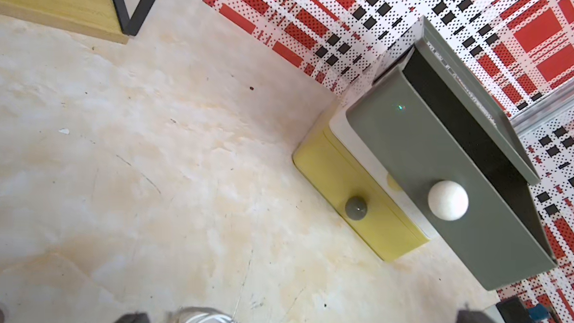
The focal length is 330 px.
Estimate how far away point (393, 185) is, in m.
0.405
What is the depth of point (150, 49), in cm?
38.0
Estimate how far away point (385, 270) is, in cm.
45.5
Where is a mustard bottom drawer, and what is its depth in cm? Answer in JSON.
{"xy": [323, 159], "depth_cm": 42.4}
